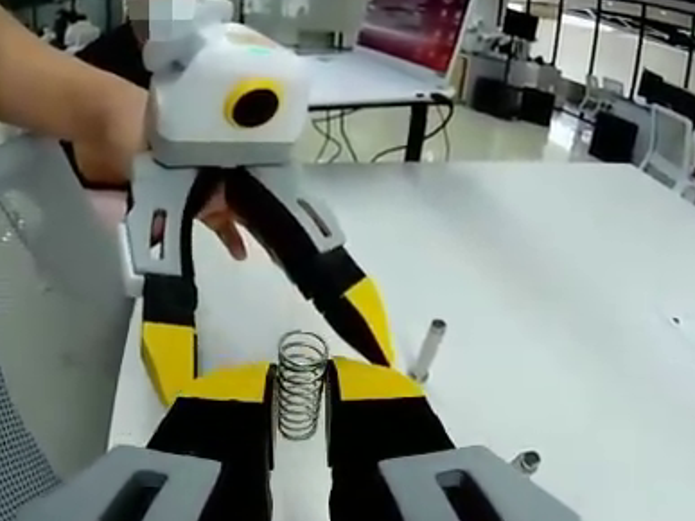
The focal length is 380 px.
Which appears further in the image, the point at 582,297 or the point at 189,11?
the point at 582,297

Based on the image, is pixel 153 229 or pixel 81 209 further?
pixel 81 209

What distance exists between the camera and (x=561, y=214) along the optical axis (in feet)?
1.874

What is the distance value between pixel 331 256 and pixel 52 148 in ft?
0.851

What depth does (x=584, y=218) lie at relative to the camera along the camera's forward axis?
57.5 centimetres

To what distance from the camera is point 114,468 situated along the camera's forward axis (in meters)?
0.052

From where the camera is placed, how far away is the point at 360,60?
660mm

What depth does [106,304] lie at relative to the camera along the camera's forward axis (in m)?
0.274

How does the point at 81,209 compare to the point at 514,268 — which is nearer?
the point at 81,209

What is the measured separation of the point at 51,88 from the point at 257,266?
0.255 m

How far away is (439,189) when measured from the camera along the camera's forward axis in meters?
0.595

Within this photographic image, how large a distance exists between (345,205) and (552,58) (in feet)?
20.149

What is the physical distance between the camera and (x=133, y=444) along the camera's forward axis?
0.653 ft

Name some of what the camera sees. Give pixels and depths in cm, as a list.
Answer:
- spring [300,387]: 11.9 cm

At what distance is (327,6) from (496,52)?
2616 millimetres

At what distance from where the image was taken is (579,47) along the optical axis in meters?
4.383

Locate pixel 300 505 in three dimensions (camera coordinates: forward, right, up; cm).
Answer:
(19.4, -2.1, -14.9)

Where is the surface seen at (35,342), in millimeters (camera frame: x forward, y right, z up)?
(188, -202, -66)
